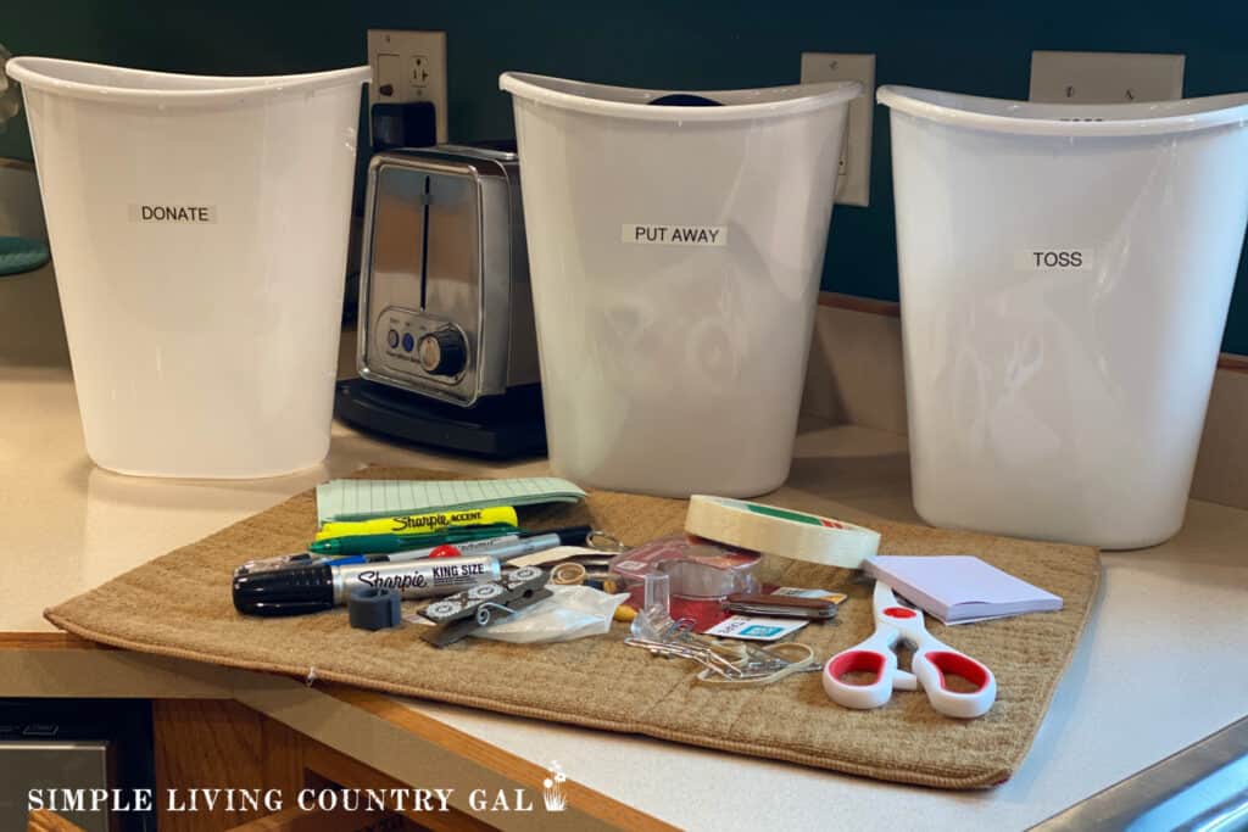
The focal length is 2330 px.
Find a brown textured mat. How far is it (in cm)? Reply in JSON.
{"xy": [622, 671], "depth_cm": 126.8}
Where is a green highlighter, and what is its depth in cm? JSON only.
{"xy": [406, 540], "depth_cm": 142.2}
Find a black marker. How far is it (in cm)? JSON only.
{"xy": [346, 579], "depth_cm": 134.7}
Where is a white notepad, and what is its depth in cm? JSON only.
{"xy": [433, 495], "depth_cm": 148.8}
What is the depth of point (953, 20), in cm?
169.6
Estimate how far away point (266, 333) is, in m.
1.56
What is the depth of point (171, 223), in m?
1.52
